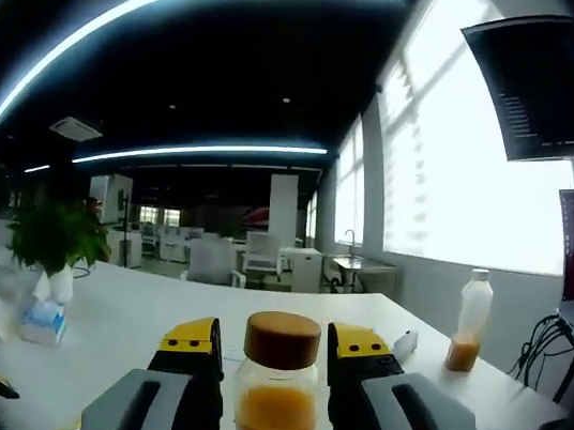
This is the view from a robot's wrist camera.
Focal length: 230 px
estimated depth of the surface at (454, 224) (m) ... 1.08
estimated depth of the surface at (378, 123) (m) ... 2.34
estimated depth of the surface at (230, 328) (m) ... 0.55
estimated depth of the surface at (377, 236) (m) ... 2.25
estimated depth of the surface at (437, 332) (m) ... 0.49
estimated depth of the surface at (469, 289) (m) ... 0.33
